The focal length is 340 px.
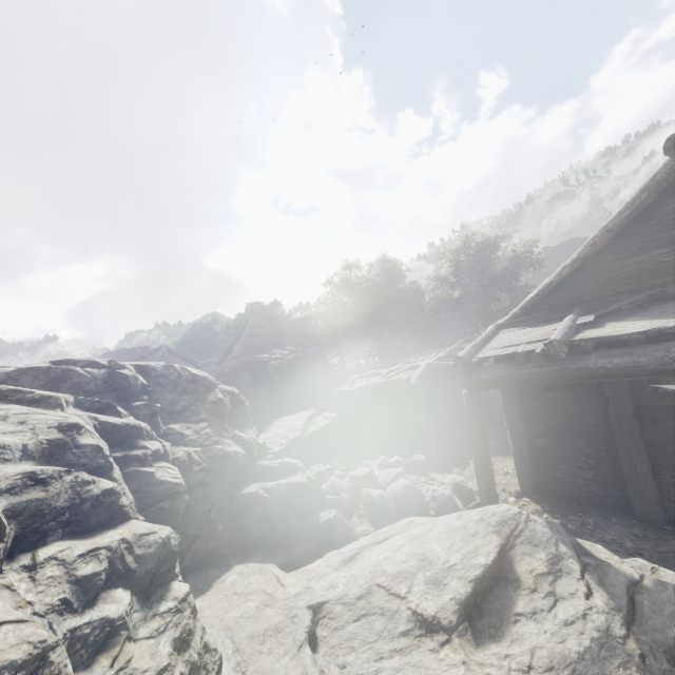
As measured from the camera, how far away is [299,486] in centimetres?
841

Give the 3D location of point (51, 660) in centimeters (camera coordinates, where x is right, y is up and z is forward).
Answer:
(-129, -145, 152)

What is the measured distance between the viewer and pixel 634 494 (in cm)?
774

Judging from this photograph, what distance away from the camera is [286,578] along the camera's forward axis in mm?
5820

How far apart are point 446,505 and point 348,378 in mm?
32415

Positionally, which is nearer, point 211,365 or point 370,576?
point 370,576

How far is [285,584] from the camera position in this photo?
5.60 meters

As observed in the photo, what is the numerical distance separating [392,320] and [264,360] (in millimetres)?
13436

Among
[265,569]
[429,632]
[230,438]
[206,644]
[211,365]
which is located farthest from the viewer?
[211,365]

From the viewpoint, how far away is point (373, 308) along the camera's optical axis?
32.7m

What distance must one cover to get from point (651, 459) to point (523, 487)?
311 cm

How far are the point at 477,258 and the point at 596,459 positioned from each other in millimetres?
20534

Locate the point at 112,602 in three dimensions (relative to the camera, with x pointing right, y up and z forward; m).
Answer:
(-1.64, -1.93, 2.46)

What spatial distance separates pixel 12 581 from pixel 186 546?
447 centimetres

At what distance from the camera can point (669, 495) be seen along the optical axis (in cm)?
748

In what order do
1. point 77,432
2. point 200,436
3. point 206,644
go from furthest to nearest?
point 200,436 → point 77,432 → point 206,644

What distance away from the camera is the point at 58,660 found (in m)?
1.54

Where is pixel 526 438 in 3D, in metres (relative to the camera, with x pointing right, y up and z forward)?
(5.40, -2.87, 9.63)

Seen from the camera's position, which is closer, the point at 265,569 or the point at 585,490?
the point at 265,569

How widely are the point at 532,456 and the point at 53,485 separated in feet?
35.1

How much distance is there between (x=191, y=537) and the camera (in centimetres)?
589

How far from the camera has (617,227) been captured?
730 centimetres
